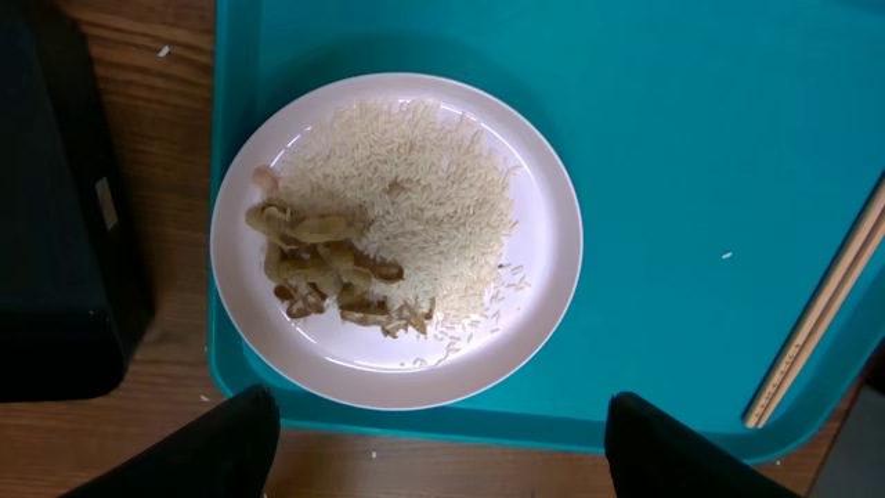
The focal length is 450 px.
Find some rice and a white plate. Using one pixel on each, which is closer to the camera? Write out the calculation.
Rice: at (392, 166), depth ≈ 21.6 cm
White plate: at (351, 365), depth ≈ 26.5 cm
Comparison: 21.6 < 26.5
Answer: rice
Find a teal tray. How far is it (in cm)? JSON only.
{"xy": [701, 103], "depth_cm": 23.0}
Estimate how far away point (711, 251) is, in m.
0.265
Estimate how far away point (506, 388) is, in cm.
29.3
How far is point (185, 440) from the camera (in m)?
0.067
